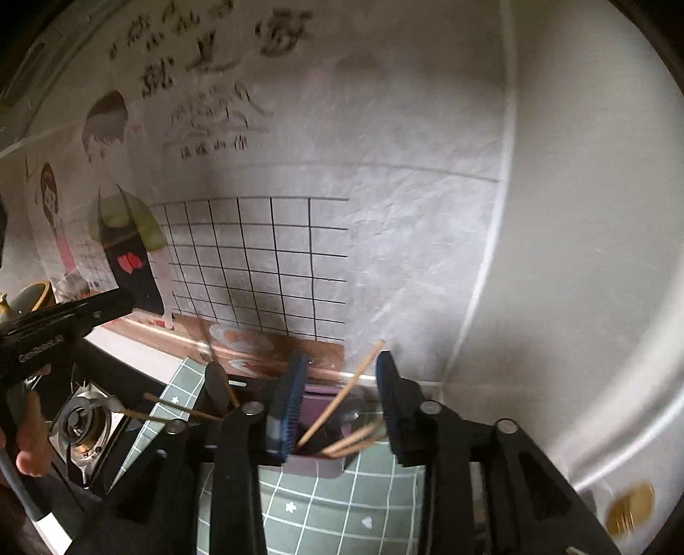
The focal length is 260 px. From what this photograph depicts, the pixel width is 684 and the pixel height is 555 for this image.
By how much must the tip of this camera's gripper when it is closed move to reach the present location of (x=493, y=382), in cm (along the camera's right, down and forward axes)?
(13.1, 4.5, 6.3)

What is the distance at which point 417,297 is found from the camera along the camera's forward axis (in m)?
0.286

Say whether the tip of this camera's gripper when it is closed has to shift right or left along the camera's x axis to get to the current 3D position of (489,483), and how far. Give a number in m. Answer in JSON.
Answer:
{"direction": "right", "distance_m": 0.042}

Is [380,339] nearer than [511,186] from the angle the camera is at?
No

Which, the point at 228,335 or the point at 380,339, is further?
the point at 228,335

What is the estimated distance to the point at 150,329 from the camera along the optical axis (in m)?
0.445

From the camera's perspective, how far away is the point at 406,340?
1.062ft

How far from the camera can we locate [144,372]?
1.345 ft

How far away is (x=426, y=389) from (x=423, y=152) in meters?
0.318

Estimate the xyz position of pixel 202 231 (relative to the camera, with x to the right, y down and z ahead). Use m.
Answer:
(-0.172, -0.073, 0.290)

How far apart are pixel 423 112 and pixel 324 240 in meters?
0.160

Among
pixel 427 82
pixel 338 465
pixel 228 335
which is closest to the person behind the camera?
pixel 427 82

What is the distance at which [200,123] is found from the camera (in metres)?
0.212

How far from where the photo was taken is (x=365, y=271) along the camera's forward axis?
0.280 metres

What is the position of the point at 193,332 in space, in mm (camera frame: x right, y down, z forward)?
(-263, 77, 413)

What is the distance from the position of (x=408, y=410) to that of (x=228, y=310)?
1.105ft

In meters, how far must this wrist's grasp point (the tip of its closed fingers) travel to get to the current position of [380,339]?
0.210

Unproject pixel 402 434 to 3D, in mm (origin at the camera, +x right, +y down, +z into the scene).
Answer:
(18, 43, 69)

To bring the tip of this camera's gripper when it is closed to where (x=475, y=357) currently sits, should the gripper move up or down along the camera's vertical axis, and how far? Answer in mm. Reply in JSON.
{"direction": "down", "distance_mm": 36}

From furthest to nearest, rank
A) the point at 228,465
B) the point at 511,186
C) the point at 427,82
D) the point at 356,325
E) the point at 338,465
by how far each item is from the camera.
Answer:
the point at 356,325 > the point at 338,465 > the point at 511,186 > the point at 427,82 > the point at 228,465

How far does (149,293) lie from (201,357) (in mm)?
154

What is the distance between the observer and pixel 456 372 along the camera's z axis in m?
0.306

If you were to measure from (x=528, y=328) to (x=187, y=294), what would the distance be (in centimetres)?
42.6

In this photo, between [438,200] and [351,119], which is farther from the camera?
[438,200]

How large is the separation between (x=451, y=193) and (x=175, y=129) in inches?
12.12

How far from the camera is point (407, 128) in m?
0.190

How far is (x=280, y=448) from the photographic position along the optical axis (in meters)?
0.064
